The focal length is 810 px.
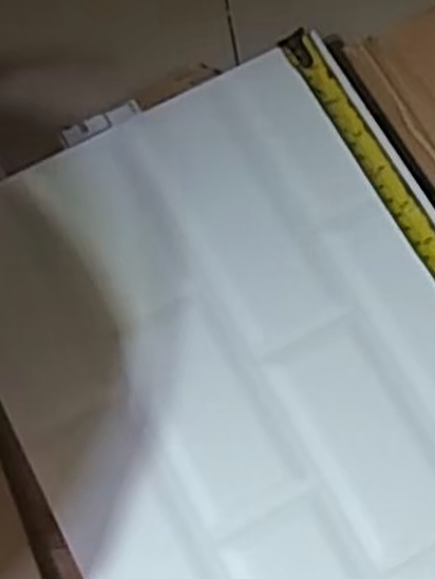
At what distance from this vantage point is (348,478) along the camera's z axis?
1.280ft

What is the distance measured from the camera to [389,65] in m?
0.491

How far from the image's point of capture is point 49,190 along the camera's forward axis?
469mm

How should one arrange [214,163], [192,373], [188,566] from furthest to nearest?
[214,163]
[192,373]
[188,566]

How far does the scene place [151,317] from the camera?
1.432ft

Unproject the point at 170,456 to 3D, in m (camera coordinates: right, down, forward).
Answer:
(-0.023, 0.084, 0.405)

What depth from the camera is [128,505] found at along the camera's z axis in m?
0.398

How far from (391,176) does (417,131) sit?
47mm

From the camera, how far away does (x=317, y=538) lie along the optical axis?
380mm

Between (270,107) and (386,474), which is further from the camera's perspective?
(270,107)

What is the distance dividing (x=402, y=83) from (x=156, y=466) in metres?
0.267

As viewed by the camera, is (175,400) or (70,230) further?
(70,230)

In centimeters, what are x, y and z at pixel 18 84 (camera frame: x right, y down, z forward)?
(-11.7, -12.1, 52.3)

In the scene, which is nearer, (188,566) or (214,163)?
(188,566)

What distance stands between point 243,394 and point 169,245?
0.311ft

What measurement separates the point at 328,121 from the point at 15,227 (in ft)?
0.596

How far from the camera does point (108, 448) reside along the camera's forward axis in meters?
0.411

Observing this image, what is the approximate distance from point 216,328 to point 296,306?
0.143ft

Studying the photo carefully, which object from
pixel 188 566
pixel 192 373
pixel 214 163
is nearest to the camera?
pixel 188 566

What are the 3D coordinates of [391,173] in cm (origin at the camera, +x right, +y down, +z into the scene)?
(9.6, -6.4, 44.7)

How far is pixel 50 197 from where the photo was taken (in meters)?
0.468

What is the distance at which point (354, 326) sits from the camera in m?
0.419

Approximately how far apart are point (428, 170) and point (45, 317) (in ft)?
0.749
